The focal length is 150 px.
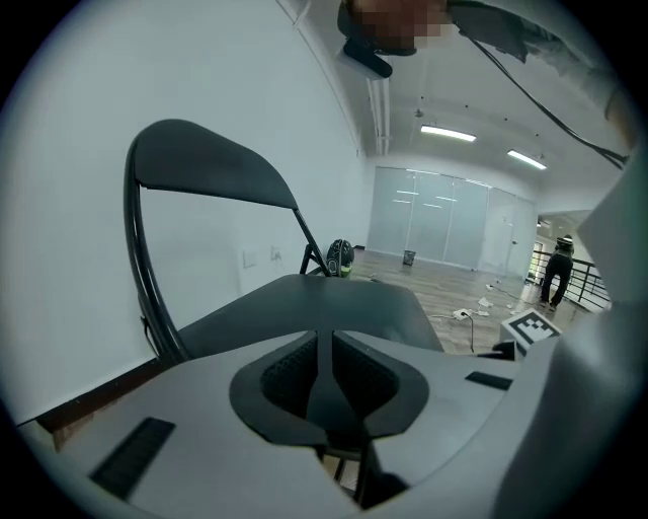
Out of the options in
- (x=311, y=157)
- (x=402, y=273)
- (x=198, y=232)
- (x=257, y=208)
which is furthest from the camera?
(x=402, y=273)

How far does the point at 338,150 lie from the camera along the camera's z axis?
5.288ft

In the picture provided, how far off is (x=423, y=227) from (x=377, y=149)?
220.0 centimetres

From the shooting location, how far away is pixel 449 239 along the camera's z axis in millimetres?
3139

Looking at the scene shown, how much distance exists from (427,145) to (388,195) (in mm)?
1682

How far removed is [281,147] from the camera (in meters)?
0.788

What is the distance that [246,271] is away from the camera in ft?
2.392

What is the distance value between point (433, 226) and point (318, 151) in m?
3.436

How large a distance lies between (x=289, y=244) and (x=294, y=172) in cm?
50.2

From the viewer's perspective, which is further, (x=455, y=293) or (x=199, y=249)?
(x=455, y=293)

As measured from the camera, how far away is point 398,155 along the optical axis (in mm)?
3154

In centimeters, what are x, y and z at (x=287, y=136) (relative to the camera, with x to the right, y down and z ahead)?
(-22.1, -77.2, 79.8)

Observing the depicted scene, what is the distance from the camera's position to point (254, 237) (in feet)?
2.435

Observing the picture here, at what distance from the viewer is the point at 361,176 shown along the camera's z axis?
3.145 m

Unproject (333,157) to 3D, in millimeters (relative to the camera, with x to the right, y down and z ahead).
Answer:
(127, -1131, 1520)

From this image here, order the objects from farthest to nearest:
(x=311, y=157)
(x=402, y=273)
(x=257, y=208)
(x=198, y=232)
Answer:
(x=402, y=273)
(x=311, y=157)
(x=257, y=208)
(x=198, y=232)

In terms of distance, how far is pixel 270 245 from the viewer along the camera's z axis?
34.29 inches

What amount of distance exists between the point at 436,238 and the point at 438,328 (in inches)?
131.86

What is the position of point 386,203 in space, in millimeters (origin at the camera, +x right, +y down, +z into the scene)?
(1603, -1399, 3540)

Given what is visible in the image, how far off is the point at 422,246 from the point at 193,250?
4.209 meters

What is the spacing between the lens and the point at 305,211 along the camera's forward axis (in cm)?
120.4

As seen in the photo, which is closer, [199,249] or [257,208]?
[199,249]

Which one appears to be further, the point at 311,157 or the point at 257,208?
the point at 311,157
